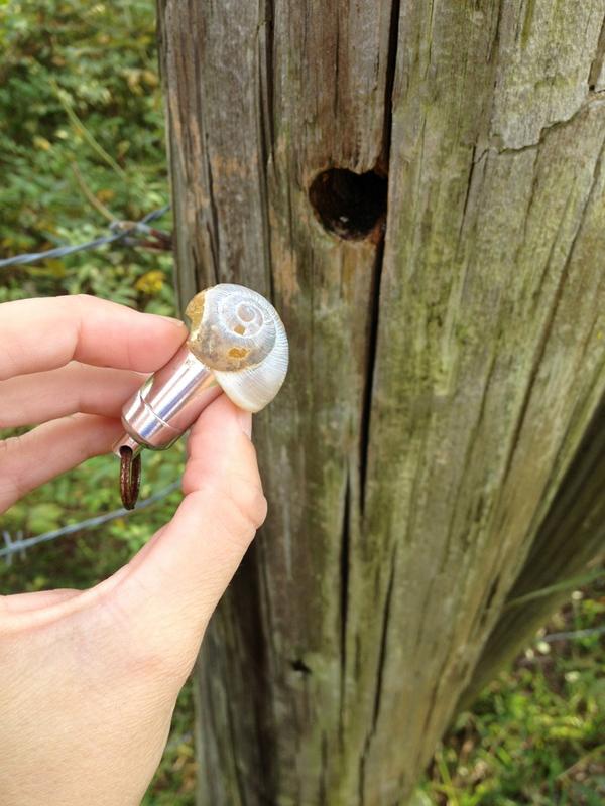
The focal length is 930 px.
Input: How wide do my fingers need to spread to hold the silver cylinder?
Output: Width-wise, the silver cylinder comes in at 15 mm.
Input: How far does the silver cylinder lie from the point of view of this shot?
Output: Along the camera's viewing axis, the silver cylinder is 231 mm out.
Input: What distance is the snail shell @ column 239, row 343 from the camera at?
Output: By my estimate, the snail shell @ column 239, row 343 is 219 mm from the camera.
